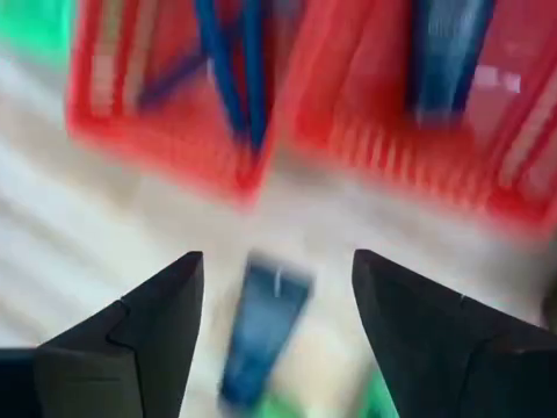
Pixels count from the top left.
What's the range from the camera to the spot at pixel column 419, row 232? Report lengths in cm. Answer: Roughly 22.2 centimeters.
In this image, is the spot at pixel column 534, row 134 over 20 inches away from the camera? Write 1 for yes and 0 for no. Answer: 0
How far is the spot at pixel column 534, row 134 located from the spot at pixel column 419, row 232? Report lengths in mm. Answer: Roughly 73 millimeters.
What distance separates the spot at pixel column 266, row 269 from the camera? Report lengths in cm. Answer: Roughly 25.1 centimeters.
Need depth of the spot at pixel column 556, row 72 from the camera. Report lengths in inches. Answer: Roughly 7.0 inches.
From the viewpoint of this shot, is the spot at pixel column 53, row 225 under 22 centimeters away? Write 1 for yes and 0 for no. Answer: 0
